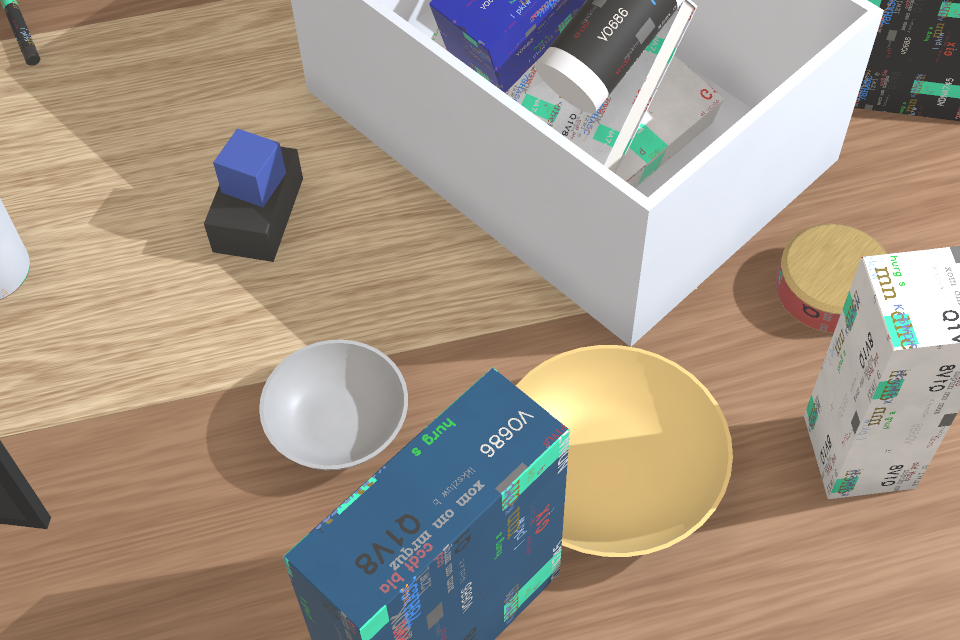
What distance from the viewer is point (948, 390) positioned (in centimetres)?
86.2

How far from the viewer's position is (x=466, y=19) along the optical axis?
1.012 m

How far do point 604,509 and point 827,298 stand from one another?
9.32 inches

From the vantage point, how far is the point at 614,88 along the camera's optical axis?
3.474 feet

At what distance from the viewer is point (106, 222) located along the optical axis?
1.129 meters

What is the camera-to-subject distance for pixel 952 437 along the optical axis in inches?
39.59

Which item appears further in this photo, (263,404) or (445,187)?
(445,187)

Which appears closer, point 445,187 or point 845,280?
point 845,280

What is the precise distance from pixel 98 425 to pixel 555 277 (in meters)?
0.366

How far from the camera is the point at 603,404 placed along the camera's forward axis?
101.9cm

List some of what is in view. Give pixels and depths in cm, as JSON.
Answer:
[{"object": "block", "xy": [250, 167], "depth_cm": 105.7}, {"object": "bowl", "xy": [333, 404], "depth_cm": 102.7}]

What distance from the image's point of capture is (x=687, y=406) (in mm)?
1001

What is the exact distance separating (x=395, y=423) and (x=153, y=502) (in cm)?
18.3

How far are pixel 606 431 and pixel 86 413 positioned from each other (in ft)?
1.278

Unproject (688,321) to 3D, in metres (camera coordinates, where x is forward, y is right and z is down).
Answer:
(1.066, 0.162, 0.001)

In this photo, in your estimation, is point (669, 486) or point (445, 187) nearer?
point (669, 486)

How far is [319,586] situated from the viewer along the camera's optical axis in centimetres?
72.9

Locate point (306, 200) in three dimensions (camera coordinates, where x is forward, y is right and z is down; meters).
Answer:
(1.137, -0.144, -0.099)
